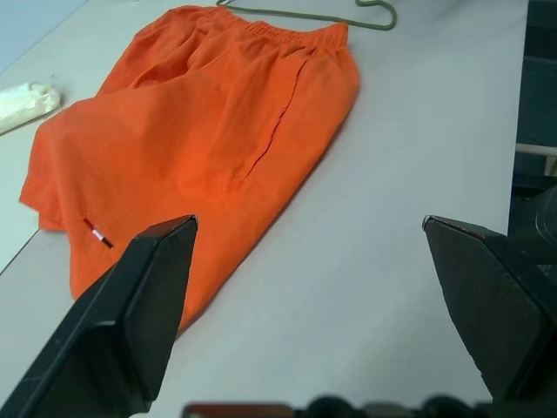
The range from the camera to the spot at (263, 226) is 243 mm.
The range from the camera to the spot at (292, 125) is 287 mm.
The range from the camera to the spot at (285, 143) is 280 mm.
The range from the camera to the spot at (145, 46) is 408 mm.
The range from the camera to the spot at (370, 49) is 340 mm.
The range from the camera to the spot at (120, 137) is 305 mm.
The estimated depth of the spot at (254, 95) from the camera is 312 mm.
